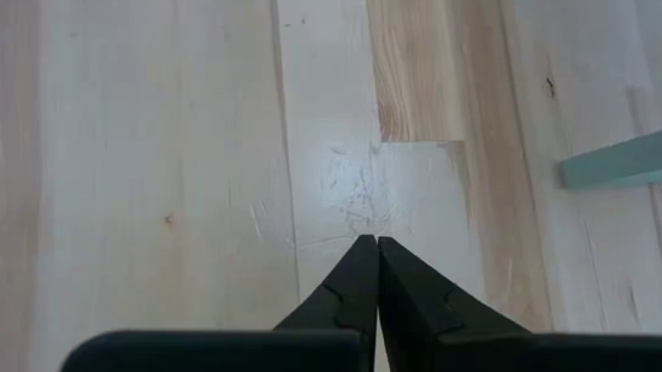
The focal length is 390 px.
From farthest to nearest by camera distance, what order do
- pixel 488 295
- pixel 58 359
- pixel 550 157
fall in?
1. pixel 550 157
2. pixel 488 295
3. pixel 58 359

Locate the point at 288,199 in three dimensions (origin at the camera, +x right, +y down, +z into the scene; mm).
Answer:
(-18, 6, 164)

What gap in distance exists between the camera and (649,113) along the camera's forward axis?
0.218 m

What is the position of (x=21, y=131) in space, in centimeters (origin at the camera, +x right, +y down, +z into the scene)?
(-11.5, -2.0, 14.7)

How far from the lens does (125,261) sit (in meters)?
0.147

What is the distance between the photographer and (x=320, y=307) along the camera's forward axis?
6.5cm

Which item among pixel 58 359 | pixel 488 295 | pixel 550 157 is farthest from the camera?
pixel 550 157

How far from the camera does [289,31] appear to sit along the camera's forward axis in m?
0.177

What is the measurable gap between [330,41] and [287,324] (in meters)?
0.149

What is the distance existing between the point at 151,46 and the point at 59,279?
97 mm

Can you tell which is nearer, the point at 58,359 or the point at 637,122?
the point at 58,359

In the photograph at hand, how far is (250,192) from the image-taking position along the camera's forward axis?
0.530 ft

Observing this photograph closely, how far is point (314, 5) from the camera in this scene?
18.2cm

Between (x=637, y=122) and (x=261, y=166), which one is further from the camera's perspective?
(x=637, y=122)

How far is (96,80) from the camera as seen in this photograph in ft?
0.511

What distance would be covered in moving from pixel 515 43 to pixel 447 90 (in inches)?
2.08

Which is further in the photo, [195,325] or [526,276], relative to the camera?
[526,276]

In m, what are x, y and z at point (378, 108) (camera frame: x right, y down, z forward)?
(0.022, -0.036, 0.180)

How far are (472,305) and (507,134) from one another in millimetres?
151

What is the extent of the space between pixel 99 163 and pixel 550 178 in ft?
0.676

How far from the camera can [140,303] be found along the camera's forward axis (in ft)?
0.479

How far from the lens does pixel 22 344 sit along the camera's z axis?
0.136 metres

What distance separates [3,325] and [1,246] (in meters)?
0.027
